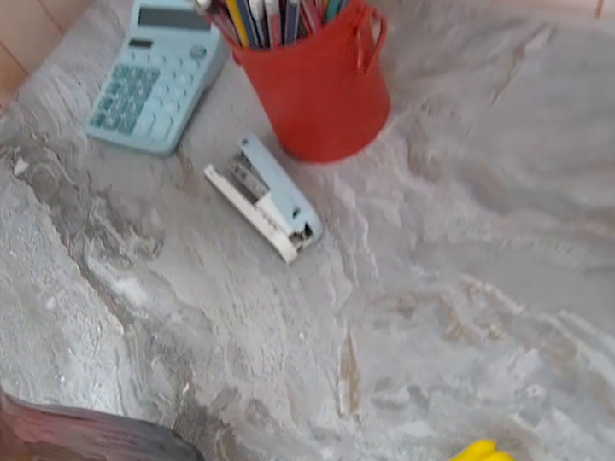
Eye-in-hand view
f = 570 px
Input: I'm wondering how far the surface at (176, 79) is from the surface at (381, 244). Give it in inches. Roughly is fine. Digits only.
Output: 10
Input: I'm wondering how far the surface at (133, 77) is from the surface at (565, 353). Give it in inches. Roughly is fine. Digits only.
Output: 17
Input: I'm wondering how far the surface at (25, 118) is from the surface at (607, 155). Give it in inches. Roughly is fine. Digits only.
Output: 22
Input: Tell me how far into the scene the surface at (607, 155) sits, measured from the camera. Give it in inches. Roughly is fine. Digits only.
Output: 16
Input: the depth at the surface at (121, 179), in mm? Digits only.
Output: 516
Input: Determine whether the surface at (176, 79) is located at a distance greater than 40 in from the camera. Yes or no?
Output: no
